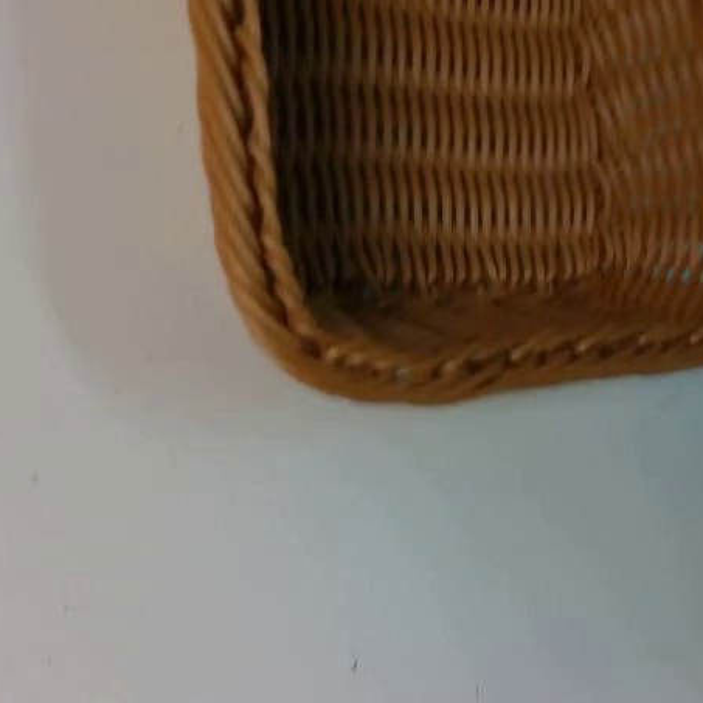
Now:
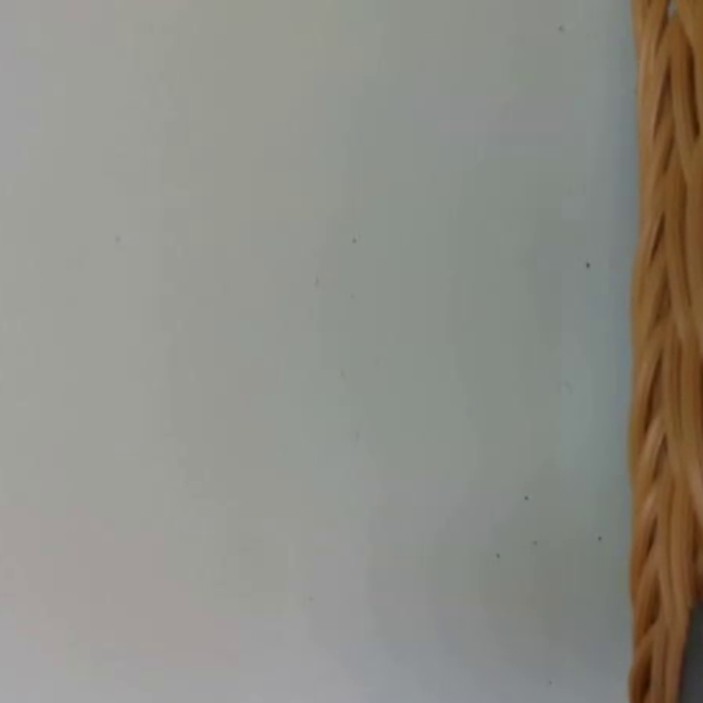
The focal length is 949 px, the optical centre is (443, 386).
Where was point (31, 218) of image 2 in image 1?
out of view
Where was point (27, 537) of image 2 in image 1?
out of view
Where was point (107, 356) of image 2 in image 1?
out of view
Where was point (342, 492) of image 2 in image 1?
out of view
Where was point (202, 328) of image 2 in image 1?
out of view
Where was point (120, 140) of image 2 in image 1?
out of view
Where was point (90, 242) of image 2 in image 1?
out of view
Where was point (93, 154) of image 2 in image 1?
out of view
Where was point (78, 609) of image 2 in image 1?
out of view
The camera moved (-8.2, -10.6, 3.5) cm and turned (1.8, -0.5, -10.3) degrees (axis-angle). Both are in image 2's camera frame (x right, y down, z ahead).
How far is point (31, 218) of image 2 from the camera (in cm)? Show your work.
Match in image 1: out of view, so can't triangulate
Depth by eye ~ 18.8 cm
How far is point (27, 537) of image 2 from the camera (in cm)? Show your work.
Match in image 1: out of view, so can't triangulate
Depth by eye ~ 18.4 cm
